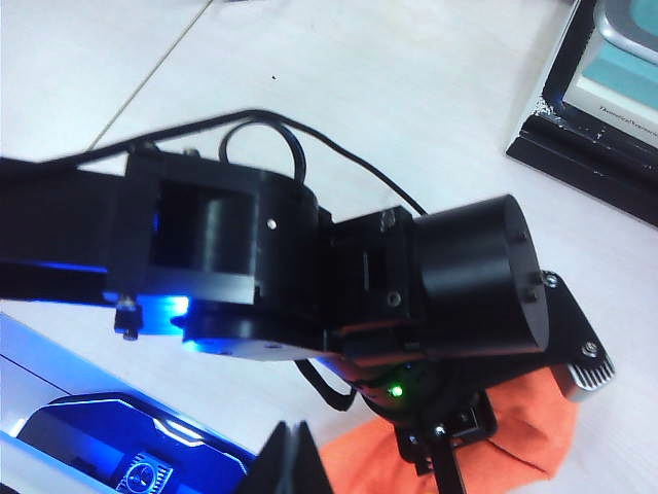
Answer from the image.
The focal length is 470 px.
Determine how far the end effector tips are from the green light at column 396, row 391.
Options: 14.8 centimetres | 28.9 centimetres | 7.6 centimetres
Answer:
14.8 centimetres
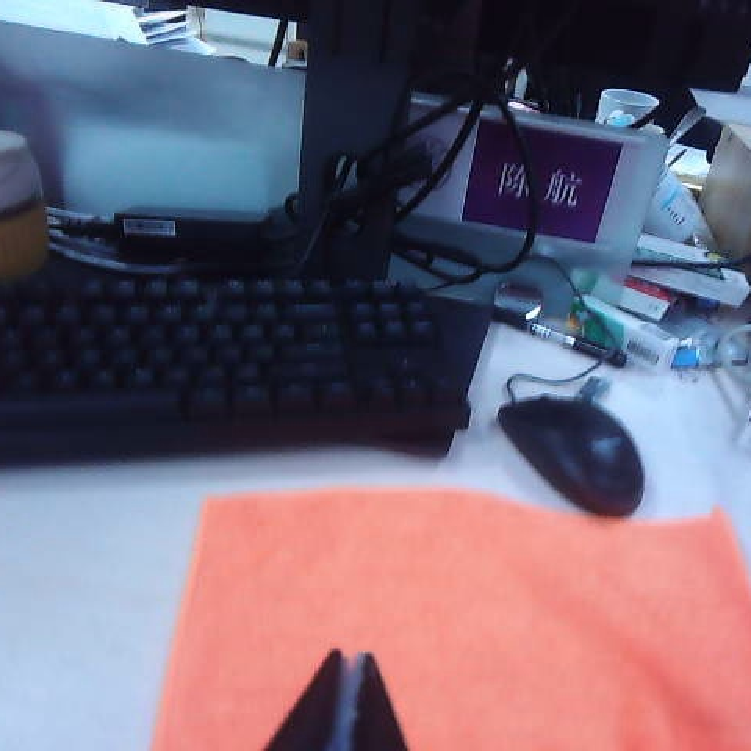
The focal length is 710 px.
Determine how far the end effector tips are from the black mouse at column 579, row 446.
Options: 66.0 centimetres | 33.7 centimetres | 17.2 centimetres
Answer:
33.7 centimetres
